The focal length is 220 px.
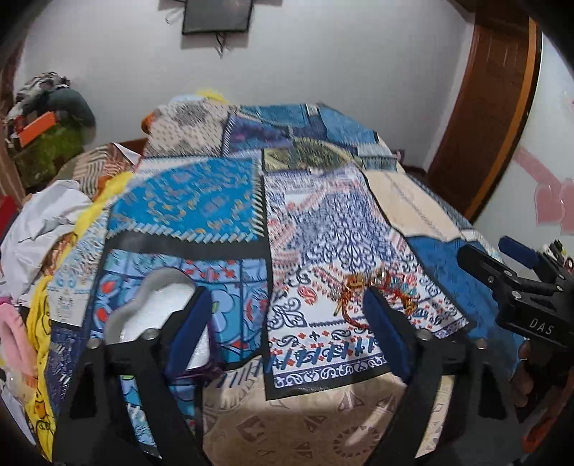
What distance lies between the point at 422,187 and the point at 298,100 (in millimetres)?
1250

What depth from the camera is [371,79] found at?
1.261m

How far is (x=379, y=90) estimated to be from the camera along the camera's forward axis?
4.391ft

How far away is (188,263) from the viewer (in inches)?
8.60

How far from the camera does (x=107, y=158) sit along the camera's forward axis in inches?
26.25

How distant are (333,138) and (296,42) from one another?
0.957 meters

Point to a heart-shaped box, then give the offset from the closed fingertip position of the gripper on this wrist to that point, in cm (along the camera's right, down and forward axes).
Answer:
[158,305], offset (-10.9, 2.8, 2.6)

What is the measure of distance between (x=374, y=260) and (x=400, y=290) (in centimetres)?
4.0

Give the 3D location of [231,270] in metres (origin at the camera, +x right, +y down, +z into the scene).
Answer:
(-0.058, 0.041, 0.223)

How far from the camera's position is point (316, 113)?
752 millimetres

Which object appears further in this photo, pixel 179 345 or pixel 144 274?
pixel 144 274

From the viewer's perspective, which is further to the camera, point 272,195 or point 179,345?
point 272,195

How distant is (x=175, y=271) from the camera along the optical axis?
17.2cm

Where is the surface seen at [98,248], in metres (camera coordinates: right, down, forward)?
(-0.249, 0.023, 0.210)

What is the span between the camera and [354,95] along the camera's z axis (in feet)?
4.431

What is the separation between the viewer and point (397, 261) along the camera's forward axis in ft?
0.681

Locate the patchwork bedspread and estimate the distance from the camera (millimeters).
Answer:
(201, 201), 293 millimeters

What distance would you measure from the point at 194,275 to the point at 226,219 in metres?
0.089

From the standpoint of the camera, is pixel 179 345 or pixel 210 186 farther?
pixel 210 186
